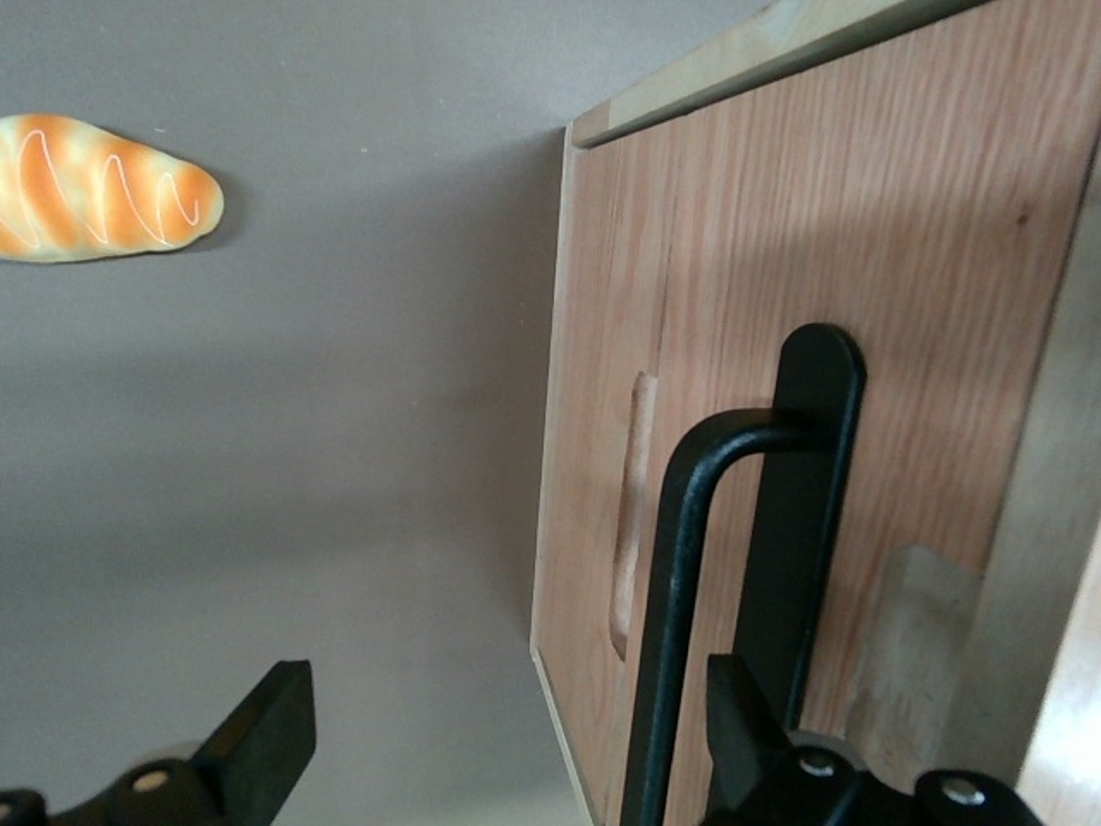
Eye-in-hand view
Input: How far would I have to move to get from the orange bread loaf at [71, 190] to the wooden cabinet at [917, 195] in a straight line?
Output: 33.7 centimetres
